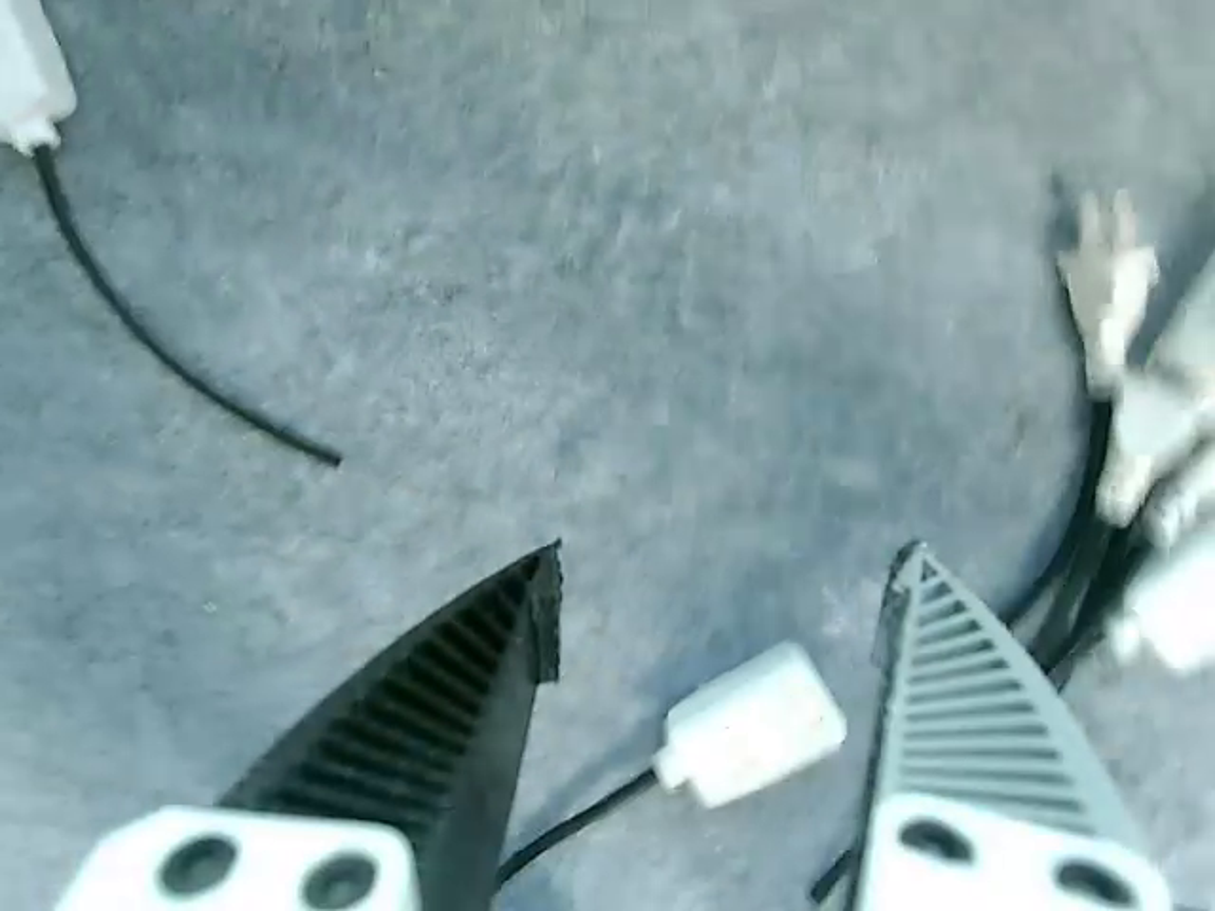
Please, the length of the outlet socket at (750, 722)? Approximately 6 centimeters.
